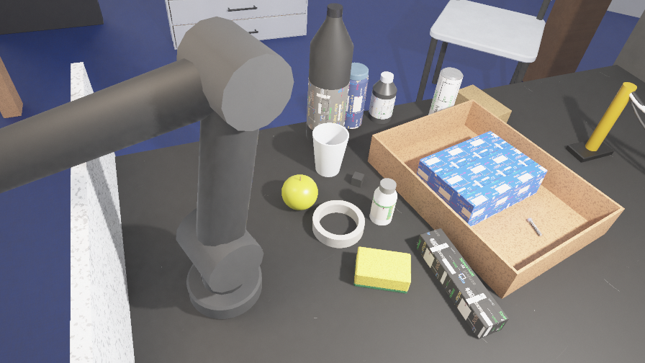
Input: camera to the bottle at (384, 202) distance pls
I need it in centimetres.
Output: 84 cm
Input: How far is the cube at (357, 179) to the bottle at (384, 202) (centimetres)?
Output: 12 cm
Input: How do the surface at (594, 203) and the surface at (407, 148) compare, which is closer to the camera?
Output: the surface at (594, 203)
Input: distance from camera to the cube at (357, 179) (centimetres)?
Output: 94 cm
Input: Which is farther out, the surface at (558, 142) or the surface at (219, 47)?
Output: the surface at (558, 142)
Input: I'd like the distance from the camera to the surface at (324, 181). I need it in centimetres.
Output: 96 cm
